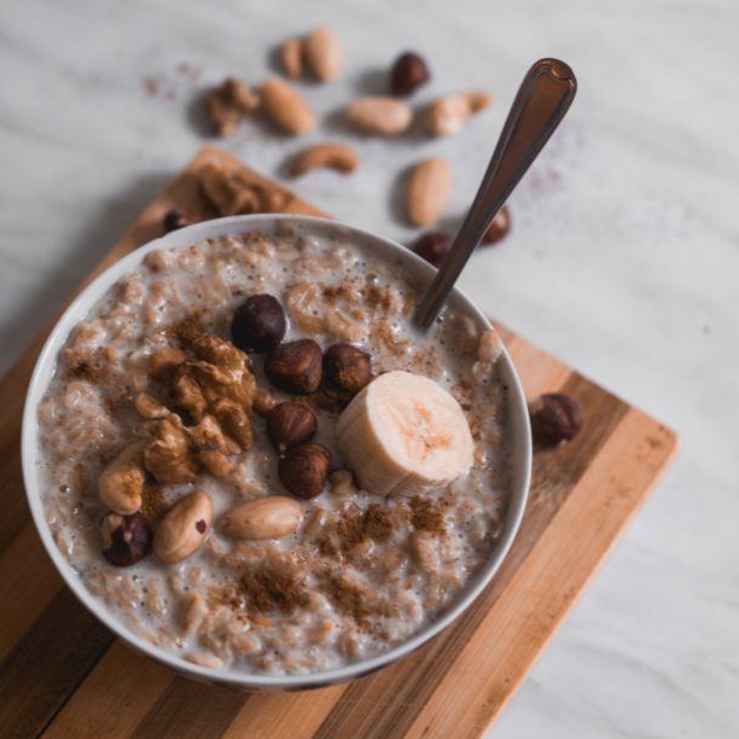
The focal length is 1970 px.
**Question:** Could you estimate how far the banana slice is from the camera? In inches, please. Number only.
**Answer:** 21.2

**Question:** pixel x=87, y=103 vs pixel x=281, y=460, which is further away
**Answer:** pixel x=87, y=103

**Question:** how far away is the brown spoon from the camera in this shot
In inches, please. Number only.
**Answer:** 21.2

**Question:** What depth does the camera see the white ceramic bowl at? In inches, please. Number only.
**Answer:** 22.9

